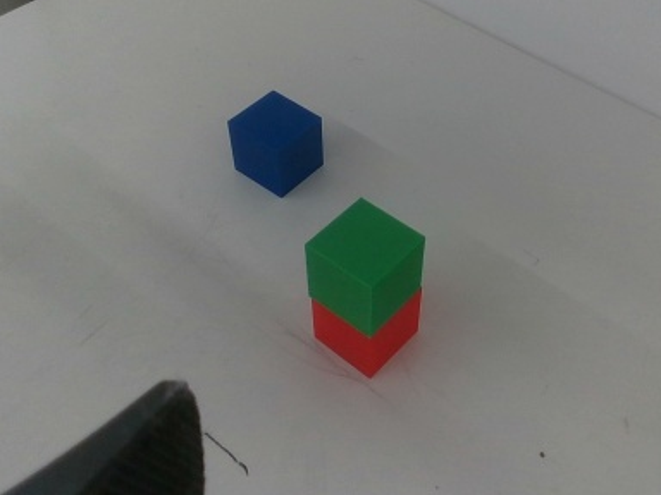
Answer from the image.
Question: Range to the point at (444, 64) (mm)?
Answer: 727 mm

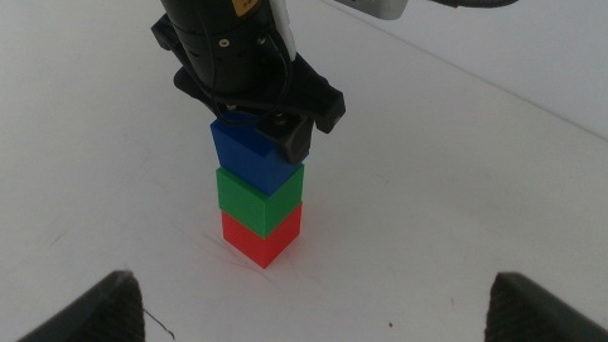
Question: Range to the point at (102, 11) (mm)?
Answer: 720 mm

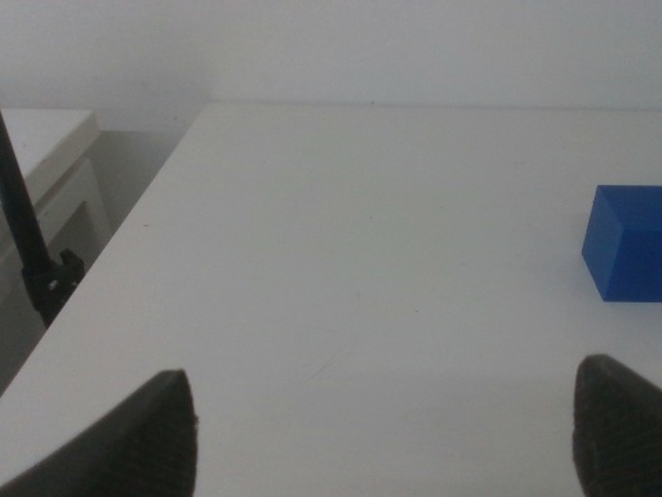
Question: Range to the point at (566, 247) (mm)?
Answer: 402 mm

